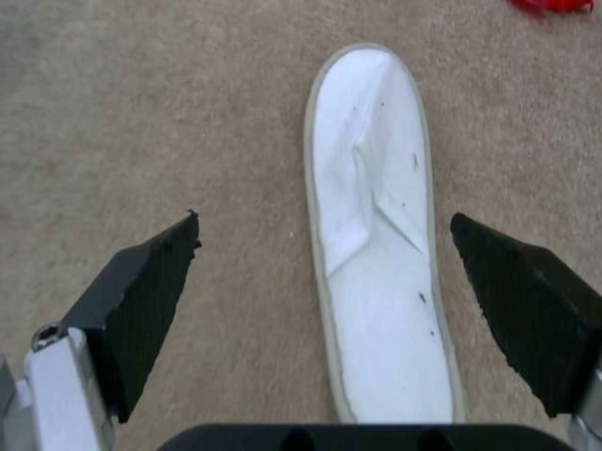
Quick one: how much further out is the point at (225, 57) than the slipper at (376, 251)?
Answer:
approximately 9.1 cm
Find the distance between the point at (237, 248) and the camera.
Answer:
approximately 23.2 cm
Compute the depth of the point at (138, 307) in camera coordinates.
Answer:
approximately 8.0 cm
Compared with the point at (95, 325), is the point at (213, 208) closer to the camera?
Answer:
nope
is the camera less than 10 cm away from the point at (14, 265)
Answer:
nope
